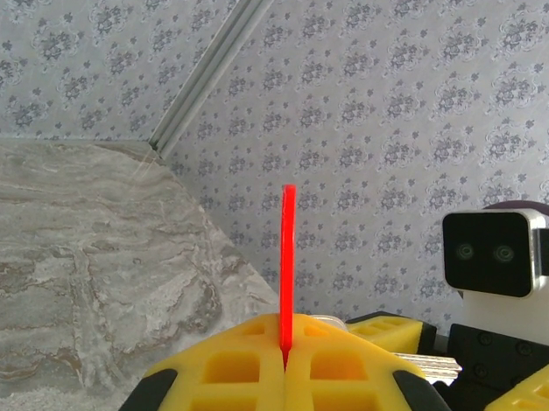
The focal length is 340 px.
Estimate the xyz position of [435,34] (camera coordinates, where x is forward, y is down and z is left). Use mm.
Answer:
(584, -296, -278)

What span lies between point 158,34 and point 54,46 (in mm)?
179

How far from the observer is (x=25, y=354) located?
356 mm

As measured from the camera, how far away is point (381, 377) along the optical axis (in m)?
0.061

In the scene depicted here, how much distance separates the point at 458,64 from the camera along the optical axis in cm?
57.6

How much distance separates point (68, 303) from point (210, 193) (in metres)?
0.449

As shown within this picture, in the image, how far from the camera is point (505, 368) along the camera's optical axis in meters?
0.151

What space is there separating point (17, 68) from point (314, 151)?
0.506 metres

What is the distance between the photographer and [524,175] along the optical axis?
1.836ft

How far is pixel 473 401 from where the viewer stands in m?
0.156

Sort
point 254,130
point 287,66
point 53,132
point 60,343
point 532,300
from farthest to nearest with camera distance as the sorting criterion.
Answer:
point 254,130
point 287,66
point 53,132
point 60,343
point 532,300

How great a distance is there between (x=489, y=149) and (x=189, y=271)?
0.555 meters

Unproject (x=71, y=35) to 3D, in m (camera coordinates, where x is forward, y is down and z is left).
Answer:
(0.509, -0.253, 0.301)

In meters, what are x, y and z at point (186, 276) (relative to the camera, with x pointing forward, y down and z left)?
(0.579, 0.120, 0.149)

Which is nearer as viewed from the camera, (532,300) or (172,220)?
(532,300)

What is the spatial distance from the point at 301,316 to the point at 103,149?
0.696 m

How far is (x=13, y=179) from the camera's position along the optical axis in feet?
1.621

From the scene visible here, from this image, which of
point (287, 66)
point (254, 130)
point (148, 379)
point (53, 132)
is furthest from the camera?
point (254, 130)

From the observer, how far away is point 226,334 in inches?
3.11

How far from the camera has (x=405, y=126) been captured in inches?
24.67

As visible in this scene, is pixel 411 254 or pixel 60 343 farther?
pixel 411 254

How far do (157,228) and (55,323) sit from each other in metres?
0.243

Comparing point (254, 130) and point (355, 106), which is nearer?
point (355, 106)
